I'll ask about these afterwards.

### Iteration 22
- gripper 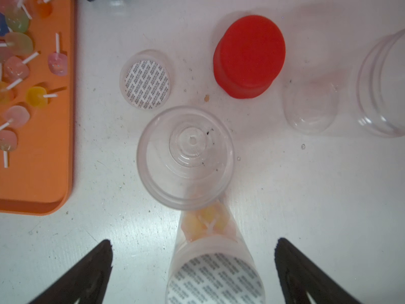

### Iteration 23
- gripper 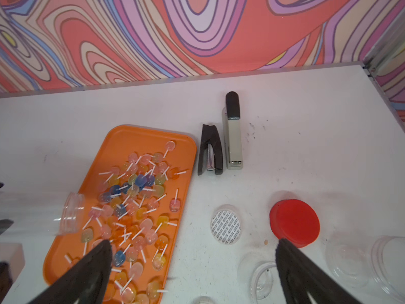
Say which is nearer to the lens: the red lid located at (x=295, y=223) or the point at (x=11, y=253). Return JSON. {"answer": "point at (x=11, y=253)"}
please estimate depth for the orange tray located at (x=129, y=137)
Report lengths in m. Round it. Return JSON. {"answer_m": 0.40}
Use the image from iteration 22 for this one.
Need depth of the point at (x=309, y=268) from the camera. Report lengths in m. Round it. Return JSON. {"answer_m": 0.07}
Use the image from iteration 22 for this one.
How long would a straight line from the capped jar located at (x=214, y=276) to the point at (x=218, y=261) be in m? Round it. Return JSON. {"answer_m": 0.01}
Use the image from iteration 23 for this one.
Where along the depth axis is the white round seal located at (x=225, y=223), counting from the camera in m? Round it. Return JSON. {"answer_m": 0.31}
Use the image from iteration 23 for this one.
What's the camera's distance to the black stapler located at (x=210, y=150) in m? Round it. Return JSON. {"answer_m": 0.35}
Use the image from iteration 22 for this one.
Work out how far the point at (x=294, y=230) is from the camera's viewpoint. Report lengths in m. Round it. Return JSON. {"answer_m": 0.22}
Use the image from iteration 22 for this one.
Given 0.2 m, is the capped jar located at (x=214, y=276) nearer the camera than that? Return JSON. {"answer": true}
